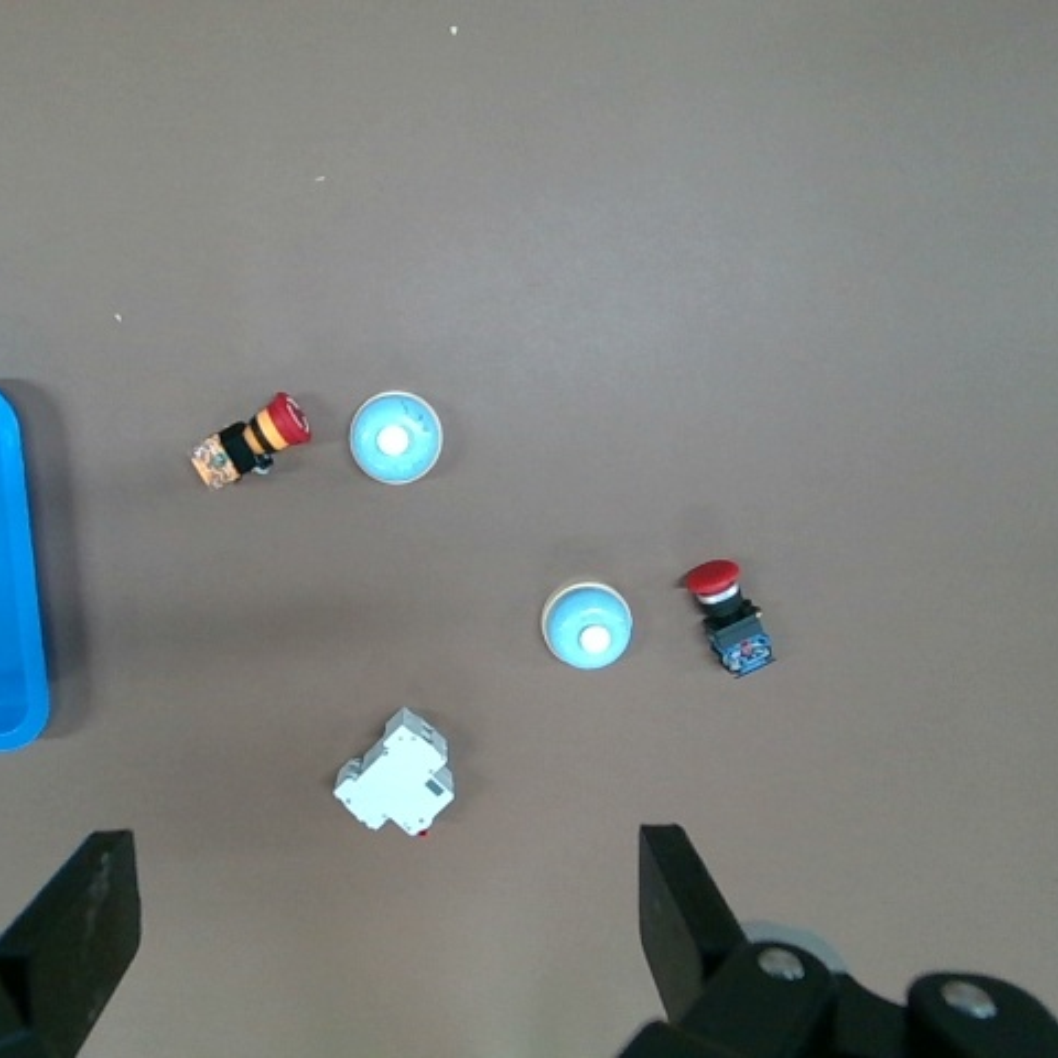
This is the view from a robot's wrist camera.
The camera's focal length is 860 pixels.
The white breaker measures eight centimetres across.
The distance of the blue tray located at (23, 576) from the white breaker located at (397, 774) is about twenty-nine centimetres.
